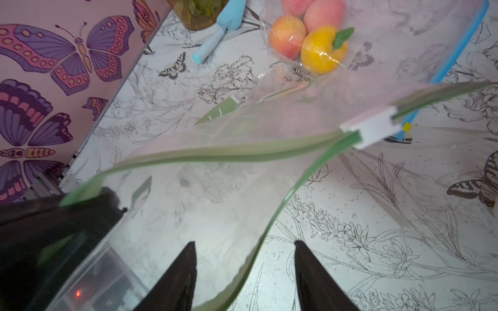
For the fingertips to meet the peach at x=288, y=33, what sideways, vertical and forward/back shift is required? 7.4 cm right, then 12.7 cm up, then 30.5 cm forward.
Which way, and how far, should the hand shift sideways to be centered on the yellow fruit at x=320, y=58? 12.5 cm right.
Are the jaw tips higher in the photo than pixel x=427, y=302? Yes.
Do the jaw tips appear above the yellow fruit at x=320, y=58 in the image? No.
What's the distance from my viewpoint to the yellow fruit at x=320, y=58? About 29.4 cm.
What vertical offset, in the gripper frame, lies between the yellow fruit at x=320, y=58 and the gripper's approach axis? 8.8 cm up.
